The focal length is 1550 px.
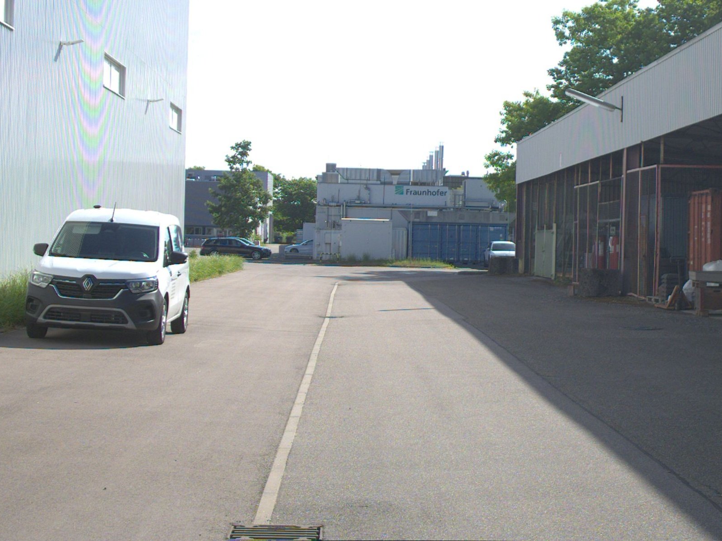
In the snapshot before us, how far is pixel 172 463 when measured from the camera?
10516mm

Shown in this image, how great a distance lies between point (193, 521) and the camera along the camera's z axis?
8.57 metres

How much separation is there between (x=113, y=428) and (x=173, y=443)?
0.84 m

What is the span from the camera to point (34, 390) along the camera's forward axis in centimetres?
1446

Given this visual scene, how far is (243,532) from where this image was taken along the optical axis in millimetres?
8444

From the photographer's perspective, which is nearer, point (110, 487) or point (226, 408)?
point (110, 487)

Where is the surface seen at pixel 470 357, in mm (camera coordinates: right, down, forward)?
(1388, 1099, 19561)

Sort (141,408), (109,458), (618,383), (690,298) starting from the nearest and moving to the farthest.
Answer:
(109,458) → (141,408) → (618,383) → (690,298)

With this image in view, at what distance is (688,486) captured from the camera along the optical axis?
31.1 feet

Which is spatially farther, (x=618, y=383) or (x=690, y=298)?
(x=690, y=298)

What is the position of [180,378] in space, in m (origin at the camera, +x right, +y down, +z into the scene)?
(-1.90, 1.13, 16.27)

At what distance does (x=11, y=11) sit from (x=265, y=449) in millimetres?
22398

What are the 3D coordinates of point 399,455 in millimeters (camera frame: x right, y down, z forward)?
(276, 1329, 11154)

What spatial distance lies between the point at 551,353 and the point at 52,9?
19.1 meters

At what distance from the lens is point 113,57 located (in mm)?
43745

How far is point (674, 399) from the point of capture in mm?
14712

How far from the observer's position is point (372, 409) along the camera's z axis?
1413 centimetres

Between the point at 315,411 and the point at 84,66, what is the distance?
27.1m

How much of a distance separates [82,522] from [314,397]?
6.98 metres

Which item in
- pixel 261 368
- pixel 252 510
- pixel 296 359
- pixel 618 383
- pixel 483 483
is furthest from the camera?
pixel 296 359

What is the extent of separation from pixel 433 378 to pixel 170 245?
5.48m

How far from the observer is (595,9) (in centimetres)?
7525

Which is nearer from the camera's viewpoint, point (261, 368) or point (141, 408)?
point (141, 408)
